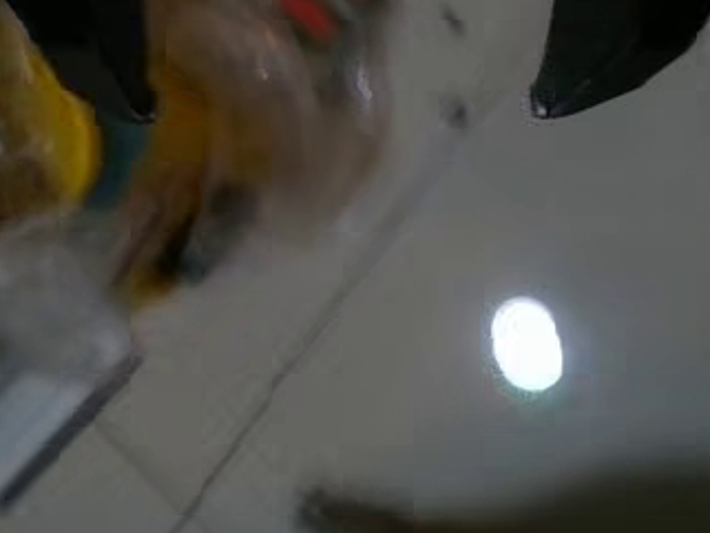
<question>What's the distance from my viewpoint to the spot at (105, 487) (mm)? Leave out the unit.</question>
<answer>817</answer>
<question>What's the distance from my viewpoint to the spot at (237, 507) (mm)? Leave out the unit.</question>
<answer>781</answer>
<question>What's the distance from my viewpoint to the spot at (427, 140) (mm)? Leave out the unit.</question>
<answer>702</answer>
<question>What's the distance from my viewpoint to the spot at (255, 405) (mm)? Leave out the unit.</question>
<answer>767</answer>
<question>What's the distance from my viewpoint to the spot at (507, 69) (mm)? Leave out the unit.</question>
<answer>680</answer>
